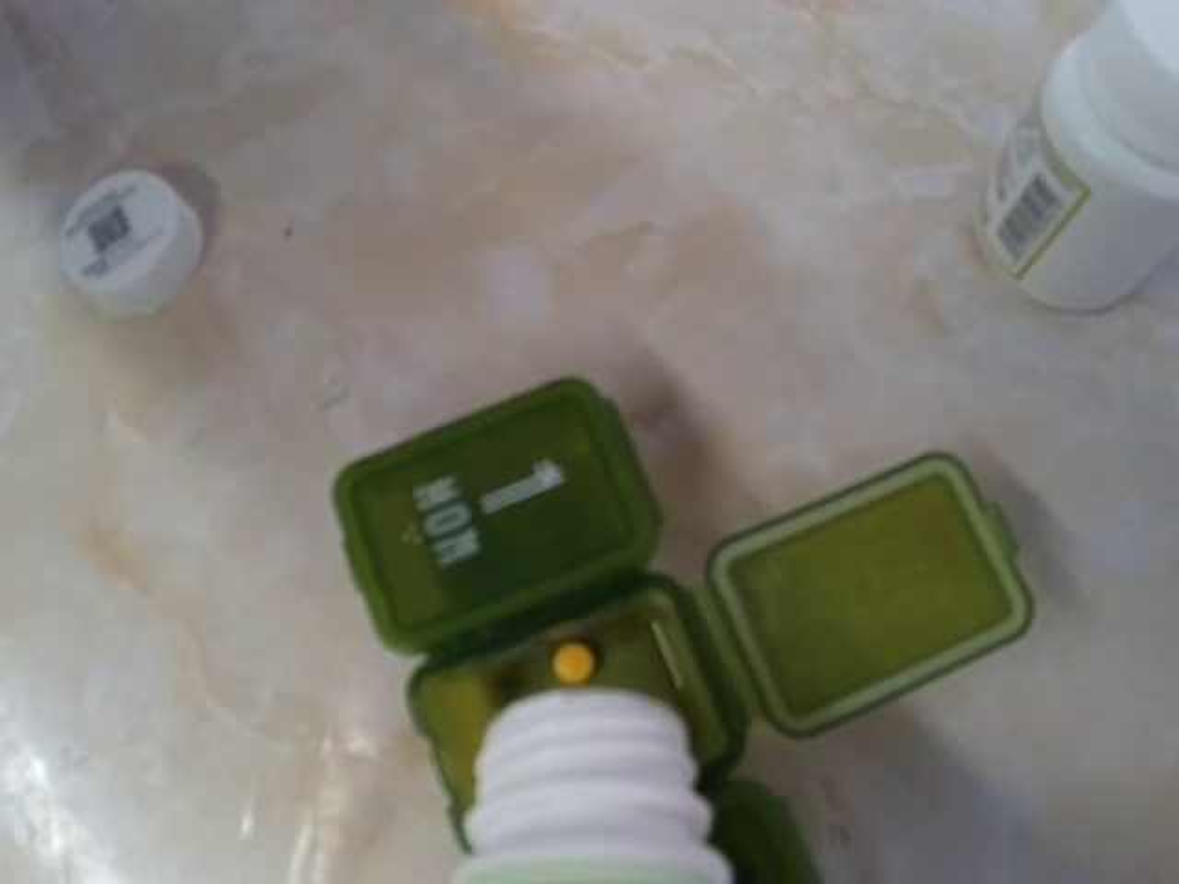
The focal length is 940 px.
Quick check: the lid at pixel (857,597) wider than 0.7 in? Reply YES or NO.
YES.
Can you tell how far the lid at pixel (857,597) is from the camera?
Approx. 4.9 in.
